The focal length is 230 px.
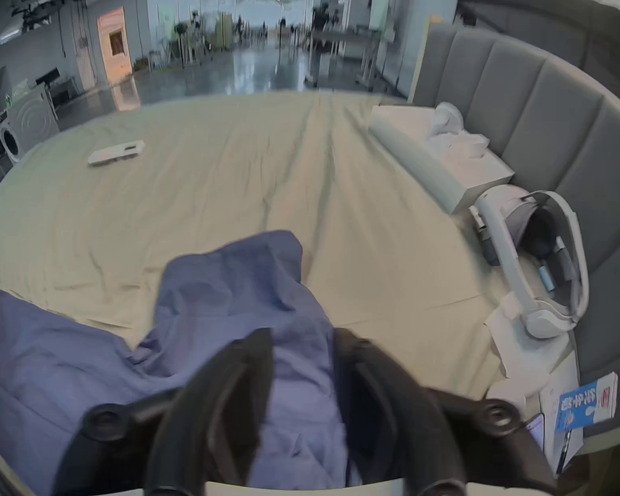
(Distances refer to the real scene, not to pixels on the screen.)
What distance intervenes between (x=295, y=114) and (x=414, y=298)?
505mm

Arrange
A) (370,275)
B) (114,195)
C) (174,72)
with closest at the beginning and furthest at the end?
(370,275)
(114,195)
(174,72)

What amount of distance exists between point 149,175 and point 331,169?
0.331 metres

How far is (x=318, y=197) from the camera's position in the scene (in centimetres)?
32.4

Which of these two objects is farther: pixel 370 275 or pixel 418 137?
pixel 418 137

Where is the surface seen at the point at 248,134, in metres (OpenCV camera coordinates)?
(-0.130, -0.242, 0.435)

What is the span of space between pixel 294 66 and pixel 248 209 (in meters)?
4.184

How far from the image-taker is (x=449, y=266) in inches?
10.73

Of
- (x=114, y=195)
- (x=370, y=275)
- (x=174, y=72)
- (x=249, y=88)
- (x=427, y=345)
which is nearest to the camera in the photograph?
(x=427, y=345)

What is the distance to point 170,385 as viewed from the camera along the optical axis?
0.163 m

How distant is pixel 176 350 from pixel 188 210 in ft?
0.633

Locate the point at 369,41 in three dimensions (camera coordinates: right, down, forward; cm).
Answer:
(79.4, -257.3, 200.3)

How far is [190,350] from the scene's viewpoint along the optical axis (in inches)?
7.43

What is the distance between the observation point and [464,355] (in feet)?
0.659

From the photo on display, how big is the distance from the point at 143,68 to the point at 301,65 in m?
4.478

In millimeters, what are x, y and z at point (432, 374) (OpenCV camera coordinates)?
(126, 131, 191)

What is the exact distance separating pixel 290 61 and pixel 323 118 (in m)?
4.324

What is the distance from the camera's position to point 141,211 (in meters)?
0.284

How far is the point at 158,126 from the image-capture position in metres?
0.464

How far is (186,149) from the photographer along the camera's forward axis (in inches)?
15.37

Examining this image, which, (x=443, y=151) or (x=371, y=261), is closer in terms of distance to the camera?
(x=371, y=261)

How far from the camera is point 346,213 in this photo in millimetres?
311

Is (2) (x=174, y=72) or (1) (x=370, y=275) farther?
(2) (x=174, y=72)
